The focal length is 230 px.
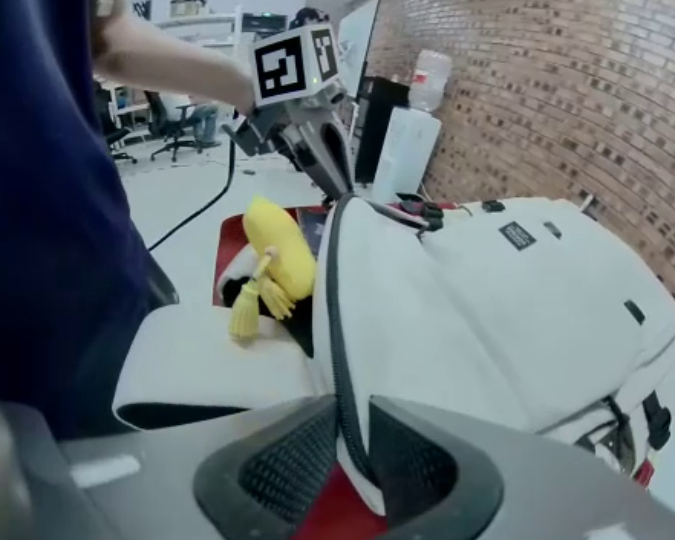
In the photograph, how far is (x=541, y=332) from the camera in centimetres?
15.1

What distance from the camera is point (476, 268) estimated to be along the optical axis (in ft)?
0.74

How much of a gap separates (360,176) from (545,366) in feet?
7.67

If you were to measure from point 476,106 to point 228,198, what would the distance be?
7.195 ft

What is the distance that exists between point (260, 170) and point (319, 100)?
105.40 inches

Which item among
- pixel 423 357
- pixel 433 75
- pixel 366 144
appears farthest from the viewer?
pixel 366 144

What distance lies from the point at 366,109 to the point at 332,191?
2.08m

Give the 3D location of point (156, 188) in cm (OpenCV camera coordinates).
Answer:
(-205.2, -93.8, 222.6)

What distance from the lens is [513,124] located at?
1053 mm

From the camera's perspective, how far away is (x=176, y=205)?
198.5 centimetres

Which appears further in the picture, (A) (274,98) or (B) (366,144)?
(B) (366,144)

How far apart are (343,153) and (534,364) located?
0.991 ft

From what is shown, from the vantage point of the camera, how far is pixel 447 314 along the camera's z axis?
0.598ft

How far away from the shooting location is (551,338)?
14.3 cm

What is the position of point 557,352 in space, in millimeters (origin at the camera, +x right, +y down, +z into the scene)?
(178, 65, 133)

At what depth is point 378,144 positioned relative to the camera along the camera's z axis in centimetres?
201.9

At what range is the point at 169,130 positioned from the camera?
3068 millimetres

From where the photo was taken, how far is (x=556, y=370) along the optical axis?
12.3 centimetres

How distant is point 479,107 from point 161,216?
271.1cm

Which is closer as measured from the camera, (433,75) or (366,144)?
(433,75)

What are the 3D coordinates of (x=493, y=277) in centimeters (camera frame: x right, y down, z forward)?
(16.2, 0.6, 21.0)

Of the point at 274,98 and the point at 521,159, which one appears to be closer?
the point at 274,98

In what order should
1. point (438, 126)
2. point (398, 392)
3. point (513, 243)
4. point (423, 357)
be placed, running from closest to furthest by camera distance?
point (398, 392) → point (423, 357) → point (513, 243) → point (438, 126)
